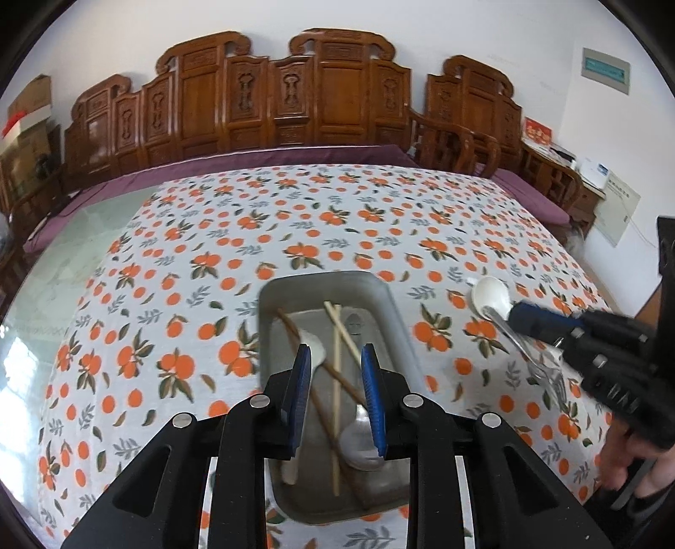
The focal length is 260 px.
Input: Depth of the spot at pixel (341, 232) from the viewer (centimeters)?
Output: about 39.7 cm
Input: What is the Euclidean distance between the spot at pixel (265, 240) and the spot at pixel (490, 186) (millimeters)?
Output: about 684 mm
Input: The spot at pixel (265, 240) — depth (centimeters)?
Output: about 37.4 cm
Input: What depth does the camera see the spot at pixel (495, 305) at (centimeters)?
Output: about 29.1 cm
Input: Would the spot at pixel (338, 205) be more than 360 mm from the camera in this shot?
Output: yes
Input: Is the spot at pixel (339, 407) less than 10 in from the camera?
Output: yes
